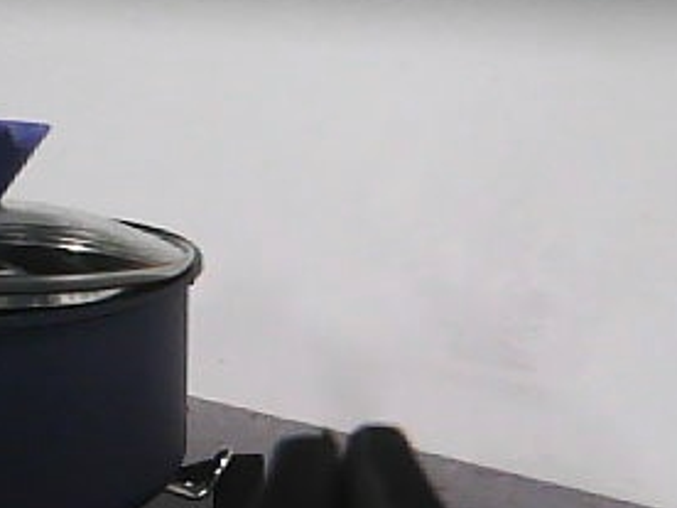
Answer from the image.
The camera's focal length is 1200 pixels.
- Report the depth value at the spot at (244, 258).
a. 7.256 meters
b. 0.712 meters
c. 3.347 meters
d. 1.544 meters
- b. 0.712 meters
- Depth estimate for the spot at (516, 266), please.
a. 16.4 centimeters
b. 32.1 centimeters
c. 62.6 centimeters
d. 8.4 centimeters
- c. 62.6 centimeters
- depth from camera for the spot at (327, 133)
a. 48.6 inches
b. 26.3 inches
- b. 26.3 inches
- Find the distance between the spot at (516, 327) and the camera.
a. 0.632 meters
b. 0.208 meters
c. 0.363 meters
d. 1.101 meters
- a. 0.632 meters
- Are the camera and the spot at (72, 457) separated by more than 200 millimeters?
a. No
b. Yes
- b. Yes
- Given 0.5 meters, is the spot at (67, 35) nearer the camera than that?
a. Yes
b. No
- b. No
